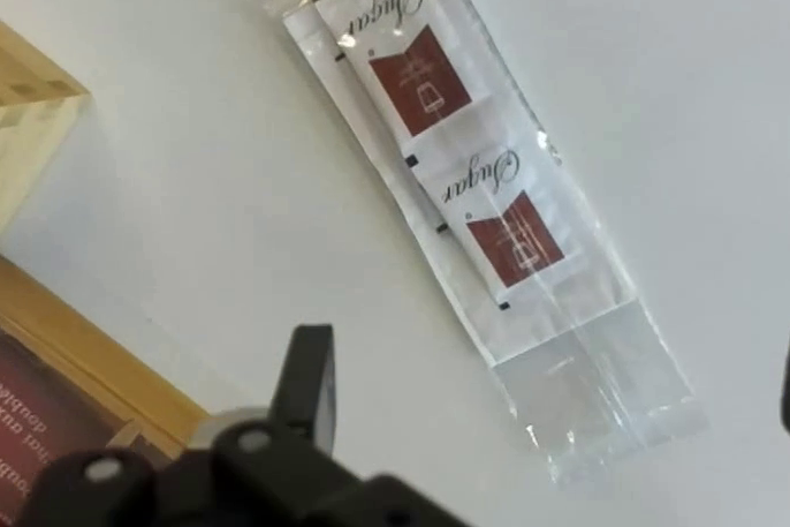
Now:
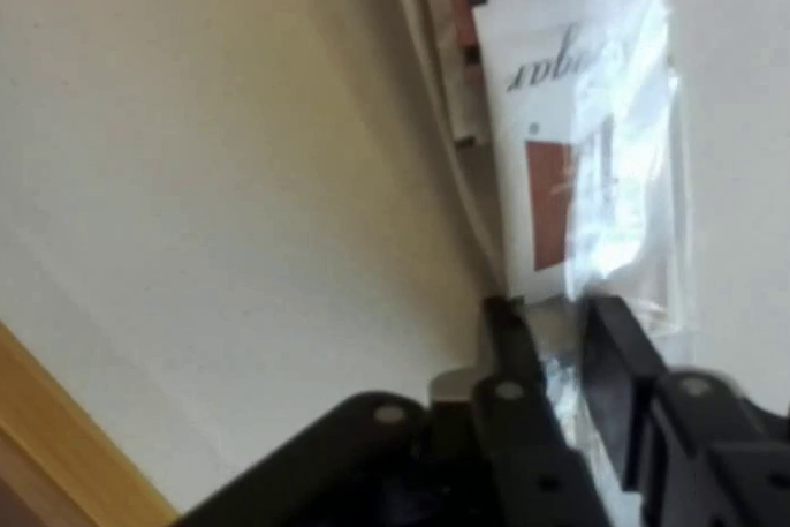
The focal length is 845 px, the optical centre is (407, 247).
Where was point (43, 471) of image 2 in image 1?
hidden
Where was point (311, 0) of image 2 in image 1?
[308, 181]
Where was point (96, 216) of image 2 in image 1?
[220, 323]
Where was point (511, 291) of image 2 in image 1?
moved
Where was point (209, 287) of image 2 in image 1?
hidden
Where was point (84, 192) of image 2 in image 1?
[211, 311]
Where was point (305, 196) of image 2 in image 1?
[332, 289]
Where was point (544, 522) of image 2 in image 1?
on the gripper
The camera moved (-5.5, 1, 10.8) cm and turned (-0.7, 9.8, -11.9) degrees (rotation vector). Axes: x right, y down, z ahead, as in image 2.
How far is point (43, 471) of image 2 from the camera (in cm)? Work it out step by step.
Match in image 1: hidden, so can't triangulate
Estimated depth: about 16.6 cm
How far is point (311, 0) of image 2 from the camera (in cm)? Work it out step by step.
Match in image 1: (308, 181)
Lens distortion: small
Corrected for the turn = (308, 181) rotated by (0.7, -9.8, 11.9) degrees = (176, 133)
Parallax in x = 176 - 311 = -135 px
Pixels from centre = 176 - 407 = -231 px
Depth = (focal length * move right - pixels from centre * move ahead) / parallax = (845 * (-5.5) - (-231) * 10.8) / (-135) = (-4647.5 - (-2494.8)) / (-135) = -2152.7 / (-135) = 15.9 cm
